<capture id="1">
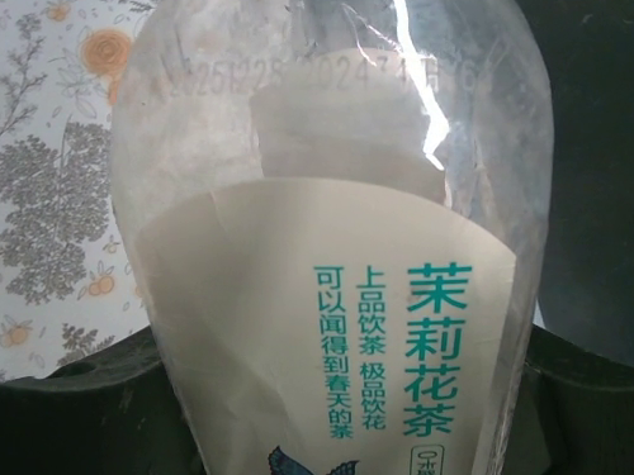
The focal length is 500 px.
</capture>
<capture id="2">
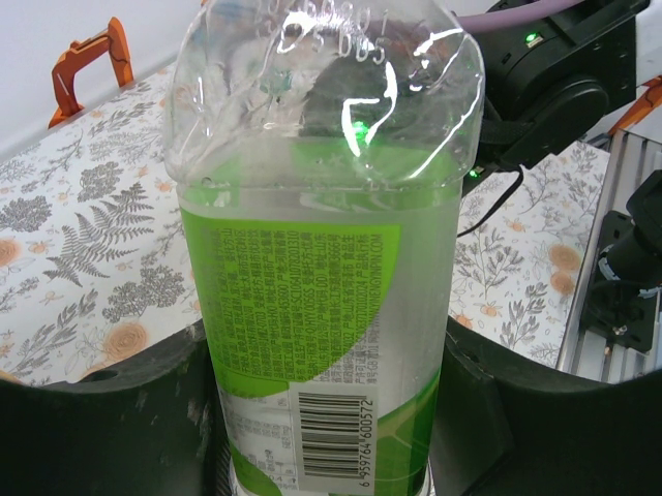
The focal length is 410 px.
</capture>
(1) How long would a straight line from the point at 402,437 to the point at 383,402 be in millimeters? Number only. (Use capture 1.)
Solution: 9
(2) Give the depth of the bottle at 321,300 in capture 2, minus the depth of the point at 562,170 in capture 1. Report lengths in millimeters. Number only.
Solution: -312
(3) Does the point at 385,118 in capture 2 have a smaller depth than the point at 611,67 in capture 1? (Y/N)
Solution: Y
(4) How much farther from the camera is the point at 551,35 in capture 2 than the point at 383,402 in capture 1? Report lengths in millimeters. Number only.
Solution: 134
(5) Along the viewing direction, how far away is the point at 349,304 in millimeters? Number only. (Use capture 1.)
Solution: 57
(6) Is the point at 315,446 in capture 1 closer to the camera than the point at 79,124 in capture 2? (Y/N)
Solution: Y
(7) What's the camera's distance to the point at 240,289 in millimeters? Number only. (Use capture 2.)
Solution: 72
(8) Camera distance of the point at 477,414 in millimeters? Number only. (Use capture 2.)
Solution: 73
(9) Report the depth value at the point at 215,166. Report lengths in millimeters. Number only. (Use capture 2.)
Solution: 64
